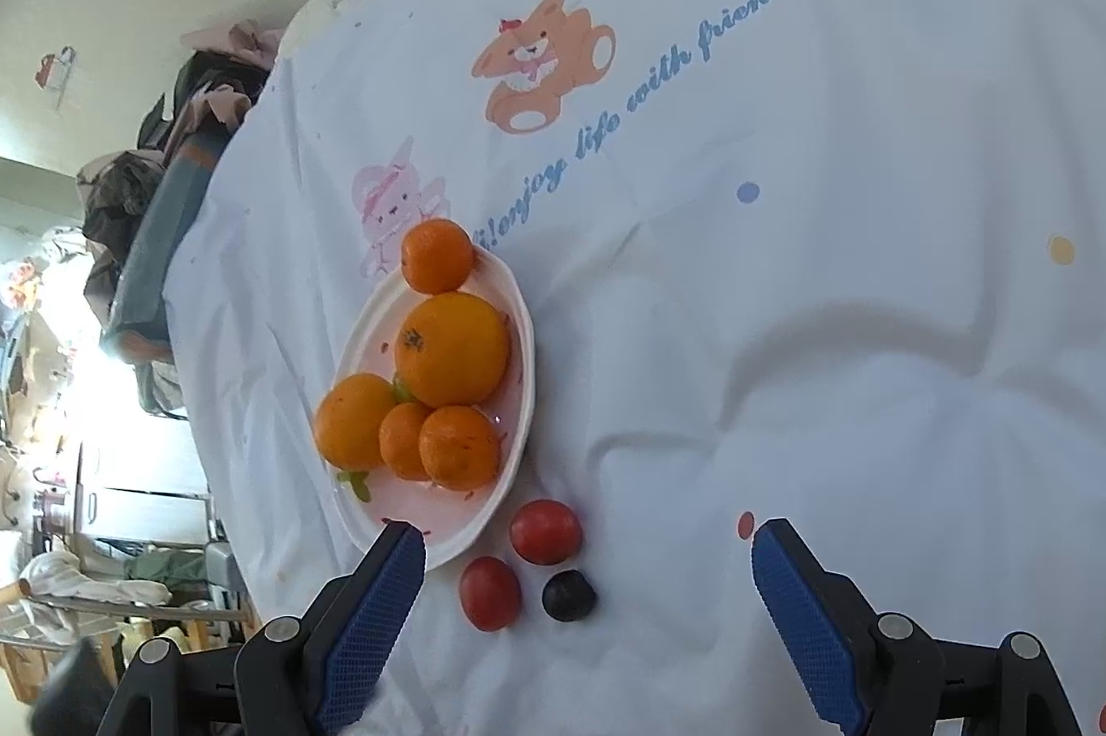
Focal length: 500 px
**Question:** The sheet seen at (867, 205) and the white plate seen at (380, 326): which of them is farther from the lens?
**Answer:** The white plate

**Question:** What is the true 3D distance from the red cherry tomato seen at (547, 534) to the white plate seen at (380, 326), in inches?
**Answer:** 8.3 inches

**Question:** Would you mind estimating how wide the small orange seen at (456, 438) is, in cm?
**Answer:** 4.1 centimetres

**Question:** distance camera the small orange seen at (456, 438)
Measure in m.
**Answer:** 0.236 metres

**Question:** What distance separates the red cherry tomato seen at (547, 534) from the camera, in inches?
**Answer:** 8.3 inches

